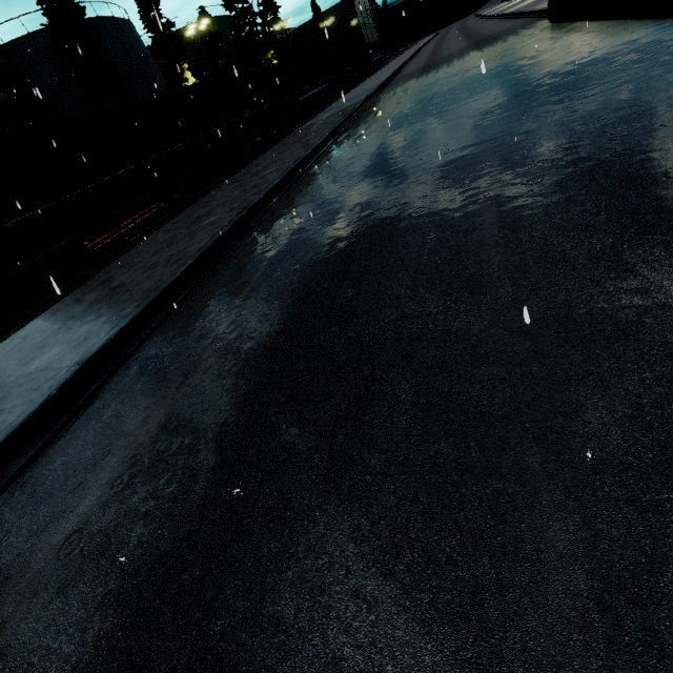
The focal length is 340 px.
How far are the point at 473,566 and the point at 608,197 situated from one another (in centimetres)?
403

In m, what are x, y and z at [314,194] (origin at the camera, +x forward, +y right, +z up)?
(8.84, -0.57, 3.74)

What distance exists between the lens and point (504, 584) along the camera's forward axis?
1592mm

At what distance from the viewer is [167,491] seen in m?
2.85

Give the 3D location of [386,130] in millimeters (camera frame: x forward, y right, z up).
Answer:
(11891, 1765, 7264)

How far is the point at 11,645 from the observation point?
2322 millimetres

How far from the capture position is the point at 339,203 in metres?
7.35

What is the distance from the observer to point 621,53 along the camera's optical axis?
789 cm

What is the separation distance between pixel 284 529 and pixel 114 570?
4.54 feet

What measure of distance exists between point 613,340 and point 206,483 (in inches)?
128

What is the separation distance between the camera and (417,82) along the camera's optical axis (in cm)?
2020

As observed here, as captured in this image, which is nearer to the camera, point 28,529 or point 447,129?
point 28,529

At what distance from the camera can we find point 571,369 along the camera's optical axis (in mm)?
2291

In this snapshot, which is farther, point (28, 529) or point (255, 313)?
point (255, 313)

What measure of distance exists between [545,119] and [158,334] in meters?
8.08

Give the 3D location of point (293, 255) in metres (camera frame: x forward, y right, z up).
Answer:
(6.00, -0.76, 1.45)

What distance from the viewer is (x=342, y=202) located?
7320 mm

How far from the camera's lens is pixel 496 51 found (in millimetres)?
17250

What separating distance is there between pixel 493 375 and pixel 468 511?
1.01 meters

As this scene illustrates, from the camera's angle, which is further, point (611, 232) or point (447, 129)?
point (447, 129)

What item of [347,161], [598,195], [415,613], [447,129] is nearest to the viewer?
[415,613]

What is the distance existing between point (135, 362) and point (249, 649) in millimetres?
4393

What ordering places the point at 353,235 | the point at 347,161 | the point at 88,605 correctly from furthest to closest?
1. the point at 347,161
2. the point at 353,235
3. the point at 88,605
